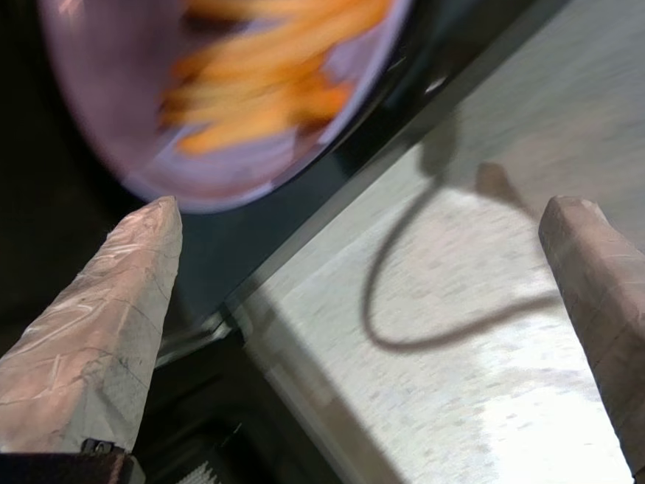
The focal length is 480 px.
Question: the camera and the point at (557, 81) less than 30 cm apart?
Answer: Yep.

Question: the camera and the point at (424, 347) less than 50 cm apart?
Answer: Yep.

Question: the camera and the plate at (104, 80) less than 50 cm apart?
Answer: Yep.

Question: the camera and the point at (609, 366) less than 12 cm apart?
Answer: Yep.

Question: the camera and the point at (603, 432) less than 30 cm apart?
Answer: Yep.

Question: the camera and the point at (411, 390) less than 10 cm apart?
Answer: Nope.

